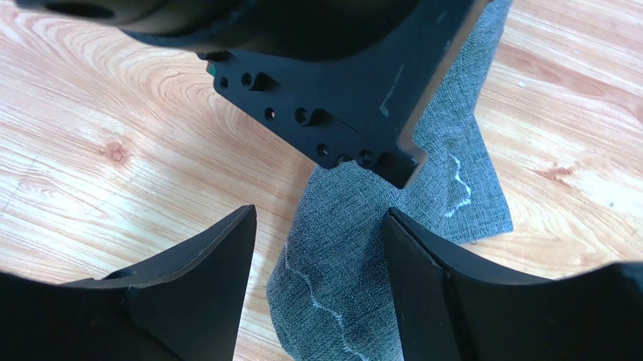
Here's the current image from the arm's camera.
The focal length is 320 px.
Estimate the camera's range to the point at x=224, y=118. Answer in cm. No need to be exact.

~19 centimeters

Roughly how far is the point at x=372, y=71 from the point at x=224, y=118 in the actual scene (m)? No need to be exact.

~0.14 meters

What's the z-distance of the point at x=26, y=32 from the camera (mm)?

~193 millimeters

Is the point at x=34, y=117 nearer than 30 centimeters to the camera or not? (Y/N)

Y

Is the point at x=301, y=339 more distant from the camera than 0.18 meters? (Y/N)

N

